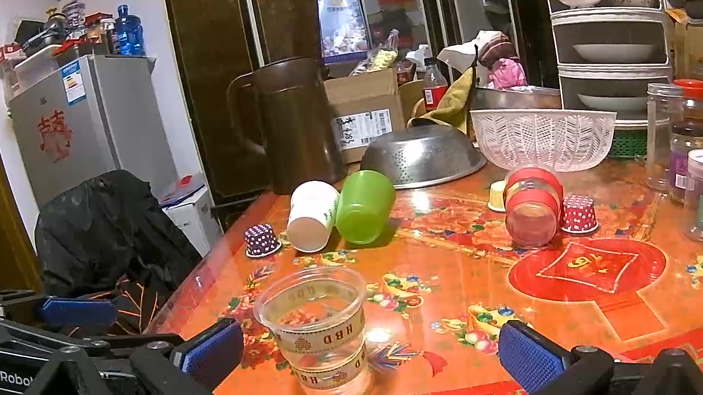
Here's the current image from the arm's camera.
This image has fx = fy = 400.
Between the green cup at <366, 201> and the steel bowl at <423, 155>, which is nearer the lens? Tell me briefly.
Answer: The green cup is nearer the lens.
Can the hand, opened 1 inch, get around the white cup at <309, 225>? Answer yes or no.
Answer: no
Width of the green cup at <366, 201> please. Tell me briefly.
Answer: Just about 2.6 inches.
